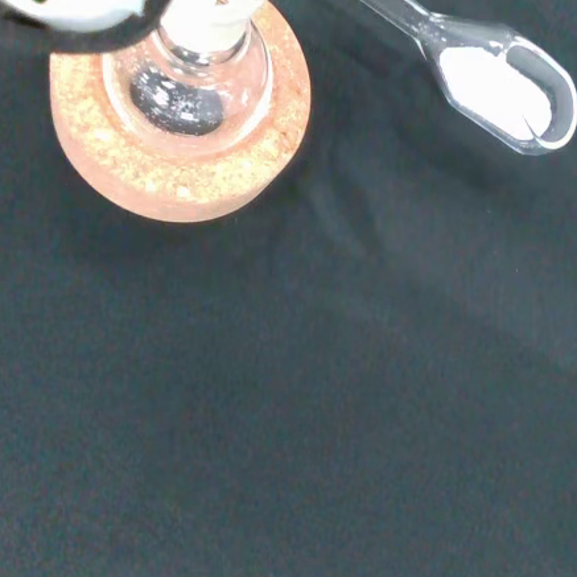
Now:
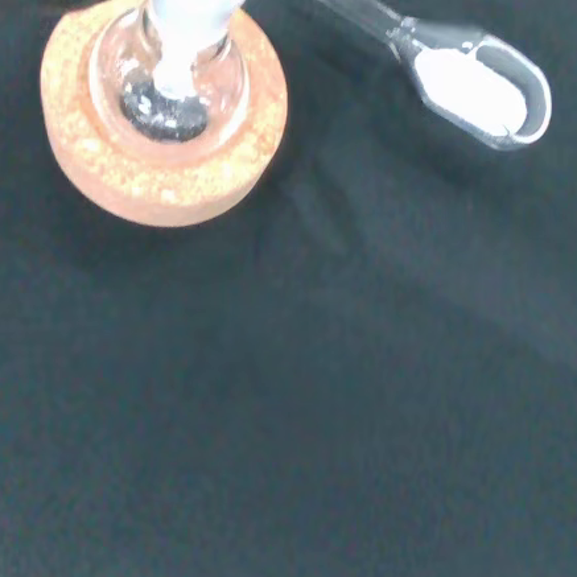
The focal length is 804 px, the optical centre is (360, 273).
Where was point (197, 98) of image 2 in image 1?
[215, 91]
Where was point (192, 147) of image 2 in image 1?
[210, 142]
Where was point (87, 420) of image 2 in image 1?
[89, 425]
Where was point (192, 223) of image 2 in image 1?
[204, 220]
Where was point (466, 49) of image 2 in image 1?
[495, 49]
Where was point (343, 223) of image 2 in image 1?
[360, 225]
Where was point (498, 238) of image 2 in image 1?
[517, 245]
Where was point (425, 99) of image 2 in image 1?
[450, 98]
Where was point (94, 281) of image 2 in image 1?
[99, 279]
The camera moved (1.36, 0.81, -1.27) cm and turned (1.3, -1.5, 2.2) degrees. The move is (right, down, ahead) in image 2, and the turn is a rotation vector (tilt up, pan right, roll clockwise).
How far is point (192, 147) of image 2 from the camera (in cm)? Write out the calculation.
Match in image 1: (210, 142)
Lens distortion: small
Without the rotation = (210, 142) rotated by (-1.3, 1.5, -2.2) degrees = (228, 167)
Parallax in x = 228 - 192 = 36 px
Pixels from centre = 228 - 360 = -132 px
Depth = (focal length * move right - pixels from centre * move ahead) / parallax = (804 * 1.36 - (-132) * (-1.27)) / 36 = (1093.44 - 167.64) / 36 = 925.8 / 36 = 25.7 cm
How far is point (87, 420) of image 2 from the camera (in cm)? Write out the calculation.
Match in image 1: (89, 425)
Lens distortion: small
Without the rotation = (89, 425) rotated by (-1.3, 1.5, -2.2) degrees = (117, 452)
Parallax in y = 452 - 420 = 32 px
Pixels from centre = 452 - 273 = 179 px
Depth = (focal length * move down - pixels from centre * move ahead) / parallax = (804 * 0.81 - 179 * (-1.27)) / 32 = (651.24 - (-227.33)) / 32 = 878.57 / 32 = 27.5 cm
